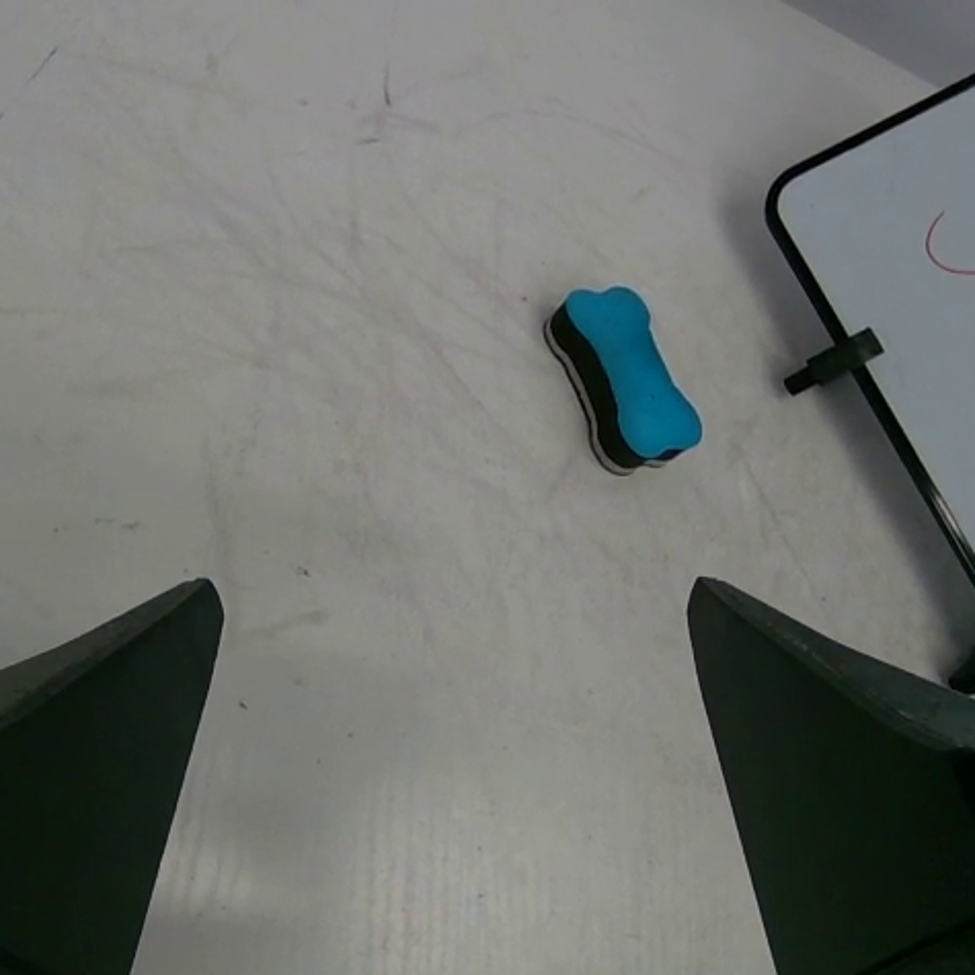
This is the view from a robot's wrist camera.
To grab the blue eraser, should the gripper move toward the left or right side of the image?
right
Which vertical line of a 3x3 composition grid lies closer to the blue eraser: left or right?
right
